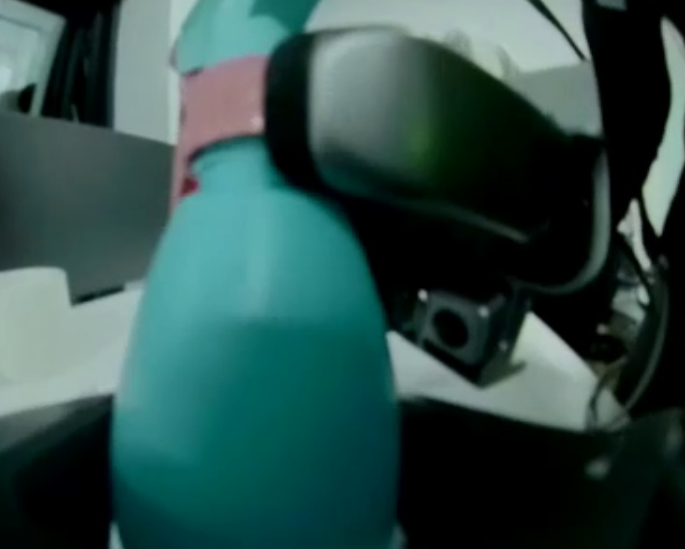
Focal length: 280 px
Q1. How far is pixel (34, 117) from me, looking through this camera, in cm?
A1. Approximately 16cm.

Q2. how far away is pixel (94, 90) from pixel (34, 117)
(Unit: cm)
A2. Approximately 68cm.

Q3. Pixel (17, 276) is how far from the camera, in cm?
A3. Approximately 13cm.

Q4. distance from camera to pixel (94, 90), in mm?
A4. Approximately 542mm.

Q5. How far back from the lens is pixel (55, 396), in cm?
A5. Approximately 11cm.

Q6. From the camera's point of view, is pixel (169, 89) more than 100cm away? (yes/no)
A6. No.

